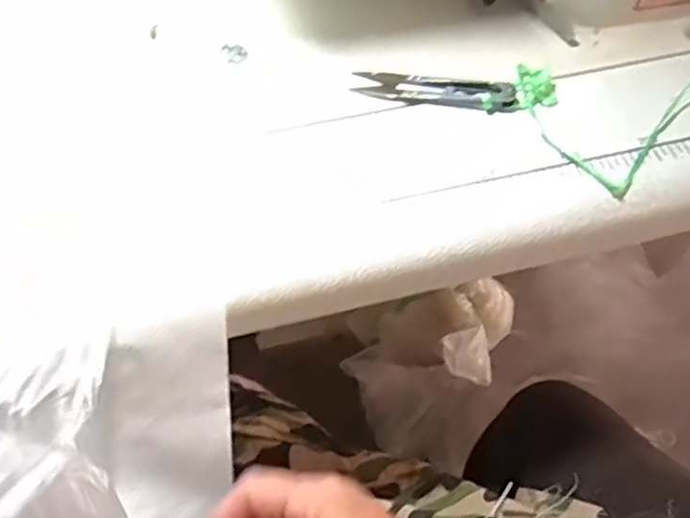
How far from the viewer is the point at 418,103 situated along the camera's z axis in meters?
0.412

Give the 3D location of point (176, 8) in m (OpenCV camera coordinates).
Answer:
(-0.109, -0.163, 0.445)

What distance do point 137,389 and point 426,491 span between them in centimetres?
24.9

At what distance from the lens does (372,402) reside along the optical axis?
2.796 feet

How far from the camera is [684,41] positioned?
17.23 inches

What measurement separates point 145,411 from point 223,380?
43mm

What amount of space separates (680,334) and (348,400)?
1.424 ft

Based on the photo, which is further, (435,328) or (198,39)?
(435,328)

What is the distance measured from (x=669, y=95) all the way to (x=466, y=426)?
0.535 metres

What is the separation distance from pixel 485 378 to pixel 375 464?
109mm

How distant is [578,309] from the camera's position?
34.35 inches

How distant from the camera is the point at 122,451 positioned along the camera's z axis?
0.371 m

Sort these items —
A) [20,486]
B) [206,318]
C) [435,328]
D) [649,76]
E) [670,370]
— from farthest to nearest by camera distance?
[670,370] > [435,328] > [649,76] > [206,318] > [20,486]

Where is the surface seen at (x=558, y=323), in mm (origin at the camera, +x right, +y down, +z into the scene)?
(281, 84, 888)

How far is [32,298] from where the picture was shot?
35.9cm

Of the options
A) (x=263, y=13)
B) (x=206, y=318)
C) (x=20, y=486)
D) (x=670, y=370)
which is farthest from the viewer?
(x=670, y=370)

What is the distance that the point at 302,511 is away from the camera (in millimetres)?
312

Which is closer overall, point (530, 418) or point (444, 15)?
point (444, 15)

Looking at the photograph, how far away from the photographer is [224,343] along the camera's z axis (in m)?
0.361

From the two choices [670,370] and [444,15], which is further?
[670,370]

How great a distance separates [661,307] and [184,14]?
0.683m

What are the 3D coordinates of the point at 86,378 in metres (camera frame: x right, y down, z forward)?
(-0.113, 0.052, 0.301)

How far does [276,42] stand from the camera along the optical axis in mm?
448
